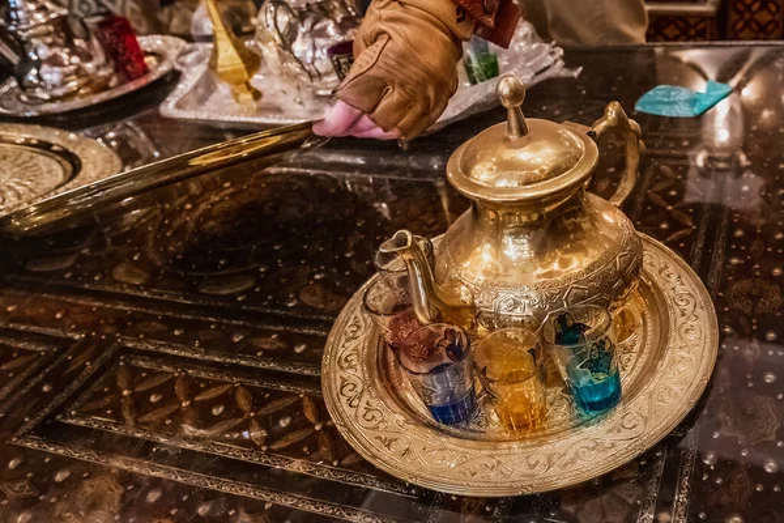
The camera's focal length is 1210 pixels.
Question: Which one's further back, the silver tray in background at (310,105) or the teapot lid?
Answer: The silver tray in background.

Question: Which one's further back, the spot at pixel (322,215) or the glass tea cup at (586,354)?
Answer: The spot at pixel (322,215).

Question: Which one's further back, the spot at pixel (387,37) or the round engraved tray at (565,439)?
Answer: The spot at pixel (387,37).

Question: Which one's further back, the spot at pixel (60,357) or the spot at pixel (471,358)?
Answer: The spot at pixel (60,357).

